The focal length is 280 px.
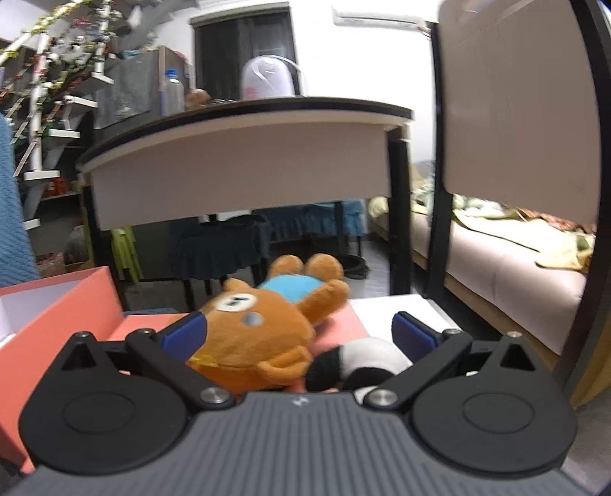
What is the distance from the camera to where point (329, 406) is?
2.08 inches

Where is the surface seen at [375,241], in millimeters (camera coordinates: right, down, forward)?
(575, -44, 2089)

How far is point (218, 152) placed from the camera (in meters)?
0.515

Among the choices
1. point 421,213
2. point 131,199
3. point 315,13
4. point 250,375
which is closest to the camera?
point 250,375

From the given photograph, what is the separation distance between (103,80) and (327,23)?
188.4 centimetres

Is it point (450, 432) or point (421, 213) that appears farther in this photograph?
point (421, 213)

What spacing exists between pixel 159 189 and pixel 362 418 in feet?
1.968

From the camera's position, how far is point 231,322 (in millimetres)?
212

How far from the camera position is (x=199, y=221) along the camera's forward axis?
4.882ft

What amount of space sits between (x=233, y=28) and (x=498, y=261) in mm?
2720

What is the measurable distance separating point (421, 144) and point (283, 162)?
84.80 inches

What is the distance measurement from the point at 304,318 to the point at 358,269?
0.806 meters

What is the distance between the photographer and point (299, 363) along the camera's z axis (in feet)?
0.657

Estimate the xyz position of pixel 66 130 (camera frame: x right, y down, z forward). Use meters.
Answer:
(-1.256, -0.633, 1.056)

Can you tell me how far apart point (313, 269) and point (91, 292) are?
0.985ft

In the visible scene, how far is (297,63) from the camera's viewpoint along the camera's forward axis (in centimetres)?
207.2

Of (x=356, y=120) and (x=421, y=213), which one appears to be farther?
(x=421, y=213)

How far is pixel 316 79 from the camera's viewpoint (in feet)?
6.911

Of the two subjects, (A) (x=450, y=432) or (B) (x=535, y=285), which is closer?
(A) (x=450, y=432)

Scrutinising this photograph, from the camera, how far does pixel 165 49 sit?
4.856ft

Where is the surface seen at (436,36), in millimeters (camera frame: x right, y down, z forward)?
(233, -357, 343)

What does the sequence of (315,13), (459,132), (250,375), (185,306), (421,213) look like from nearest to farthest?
1. (250,375)
2. (459,132)
3. (421,213)
4. (185,306)
5. (315,13)

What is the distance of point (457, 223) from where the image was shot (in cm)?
102.4
